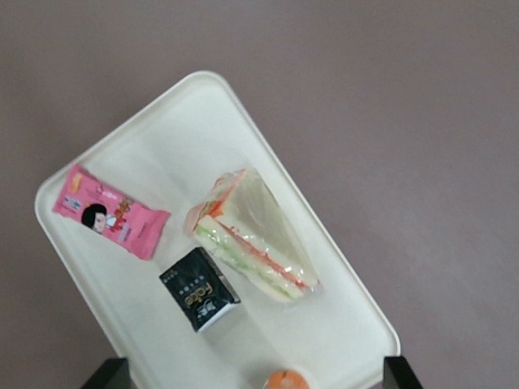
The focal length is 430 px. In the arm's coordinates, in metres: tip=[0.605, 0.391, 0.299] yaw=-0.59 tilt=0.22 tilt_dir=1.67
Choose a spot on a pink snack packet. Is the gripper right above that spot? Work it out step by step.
Pink snack packet: at (90, 201)
Going straight down, the gripper lands at: (321, 274)
Offset right in the picture ~ -0.237 m
Offset up in the picture ~ 0.079 m
Picture right, in the arm's axes = (cos(yaw), sin(yaw)) = (cos(-0.59), sin(-0.59)) = (0.831, -0.556)
Picture up, in the arm's axes = (-sin(yaw), cos(yaw)) = (0.556, 0.831)
Move = offset right * picture right + offset up * picture up = -0.237 * (0.831, -0.556) + 0.079 * (0.556, 0.831) = (-0.153, 0.197) m
Goal = tip + move = (0.605, 0.391) + (-0.153, 0.197) = (0.452, 0.588) m
Length of the move = sqrt((-0.153)**2 + 0.197**2) = 0.249 m
Lined up (within 0.02 m)? 0.249 >= 0.02, so no
